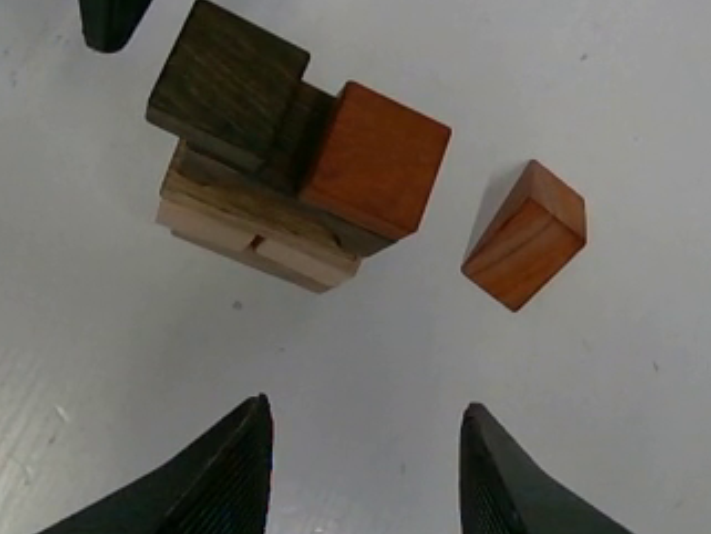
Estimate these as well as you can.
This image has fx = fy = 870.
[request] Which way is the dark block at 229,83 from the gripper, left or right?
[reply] left
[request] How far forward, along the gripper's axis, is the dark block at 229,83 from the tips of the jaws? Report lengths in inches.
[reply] 3.5
